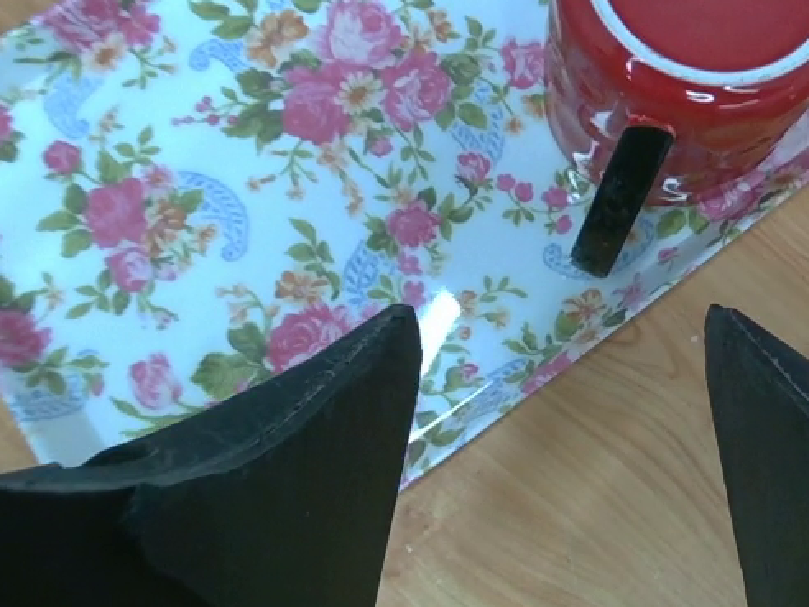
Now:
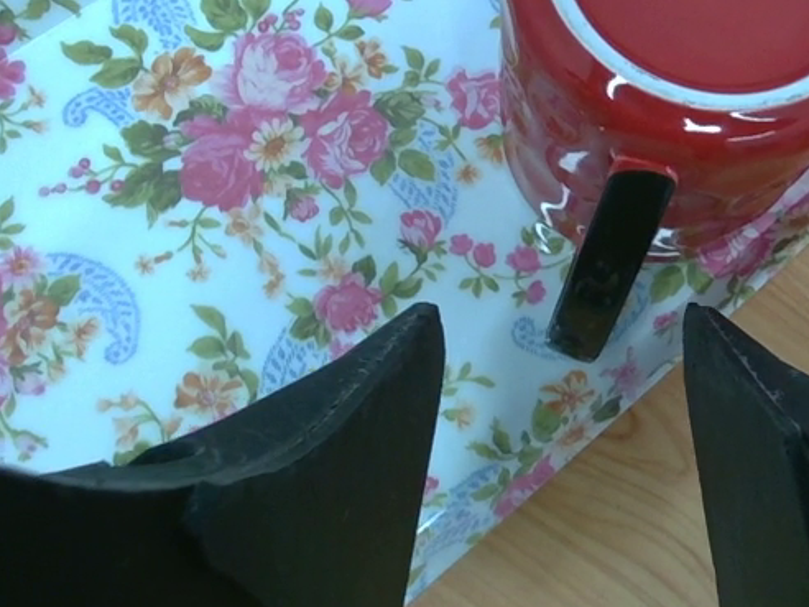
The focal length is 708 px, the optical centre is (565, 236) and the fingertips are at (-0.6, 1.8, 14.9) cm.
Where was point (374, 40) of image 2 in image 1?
[442, 10]
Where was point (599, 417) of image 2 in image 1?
[608, 323]
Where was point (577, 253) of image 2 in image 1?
[596, 193]
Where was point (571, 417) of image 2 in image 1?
[586, 323]
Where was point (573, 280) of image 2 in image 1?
[591, 213]
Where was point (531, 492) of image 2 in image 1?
[551, 377]
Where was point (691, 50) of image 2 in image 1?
[692, 37]
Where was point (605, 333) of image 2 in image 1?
[615, 253]
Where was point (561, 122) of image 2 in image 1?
[591, 87]
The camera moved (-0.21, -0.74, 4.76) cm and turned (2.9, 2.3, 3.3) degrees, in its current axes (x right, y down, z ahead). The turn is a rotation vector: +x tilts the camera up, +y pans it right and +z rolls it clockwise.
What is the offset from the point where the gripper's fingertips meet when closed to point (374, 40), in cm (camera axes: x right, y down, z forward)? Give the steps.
Same point in image 1: (442, 10)
Lens distortion: small
With the camera's turn undone = (442, 10) rotated by (-2.9, -2.3, -3.3) degrees = (403, 55)
Shift in x = 403 - 374 = 29 px
Pixels from centre = 403 - 565 = -162 px
Depth = (focal length * move right - pixels from centre * move ahead) / shift = (708 * (-0.21) - (-162) * 4.76) / 29 = (-148.68 - (-771.12)) / 29 = 622.44 / 29 = 21.5 cm
Right of the camera = (x - centre x) * depth / focal length = (374 - 565) * 21.5 / 708 = -5.8 cm
Down from the camera = (y - centre y) * depth / focal length = (40 - 236) * 21.5 / 708 = -6.0 cm
From the fingertips = (right, down, depth) - fingertips = (-5.8, -6.0, 21.5) - (-0.6, 1.8, 14.9) = (-5.2, -7.8, 6.6) cm
Between the fingers? no
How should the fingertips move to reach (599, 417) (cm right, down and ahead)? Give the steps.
Same point in image 1: (608, 323)
Lens distortion: small
With the camera's turn undone = (608, 323) rotated by (-2.9, -2.3, -3.3) degrees = (586, 358)
Shift in y = 358 - 417 = -59 px
Pixels from centre = 358 - 236 = 122 px
Depth = (focal length * move down - pixels from centre * move ahead) / shift = (708 * (-0.74) - 122 * 4.76) / (-59) = (-523.92 - 580.72) / (-59) = -1104.64 / (-59) = 18.7 cm
Right of the camera = (x - centre x) * depth / focal length = (599 - 565) * 18.7 / 708 = 0.9 cm
Down from the camera = (y - centre y) * depth / focal length = (417 - 236) * 18.7 / 708 = 4.8 cm
From the fingertips = (right, down, depth) - fingertips = (0.9, 4.8, 18.7) - (-0.6, 1.8, 14.9) = (1.5, 3.0, 3.8) cm
Between the fingers? no
